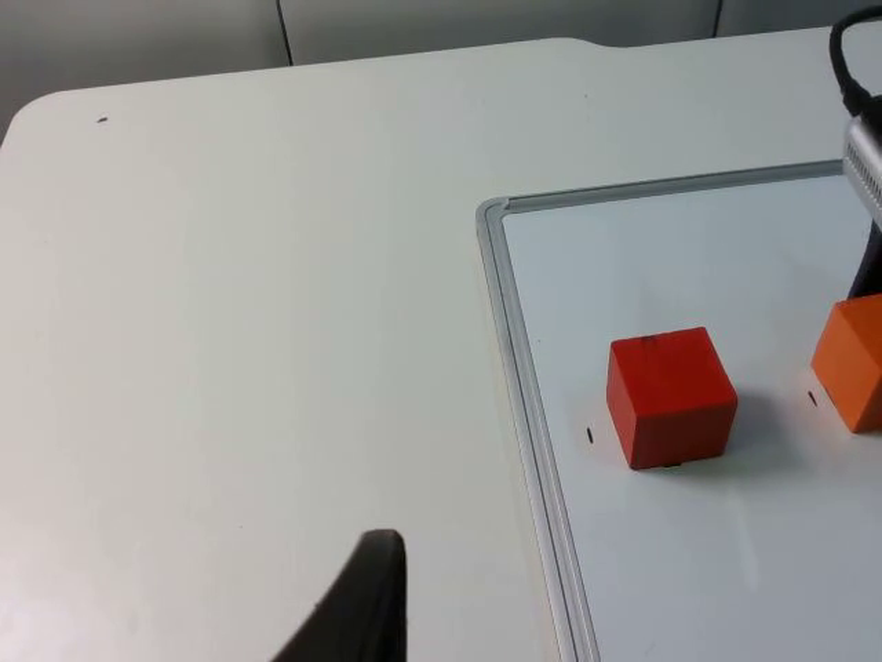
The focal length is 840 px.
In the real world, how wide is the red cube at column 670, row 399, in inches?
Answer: 2.7 in
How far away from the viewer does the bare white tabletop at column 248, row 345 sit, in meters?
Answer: 0.526 m
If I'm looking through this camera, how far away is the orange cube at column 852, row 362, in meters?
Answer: 0.442 m
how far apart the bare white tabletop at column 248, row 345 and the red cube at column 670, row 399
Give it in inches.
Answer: 10.2 in
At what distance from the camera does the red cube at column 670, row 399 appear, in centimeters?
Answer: 41.0 cm
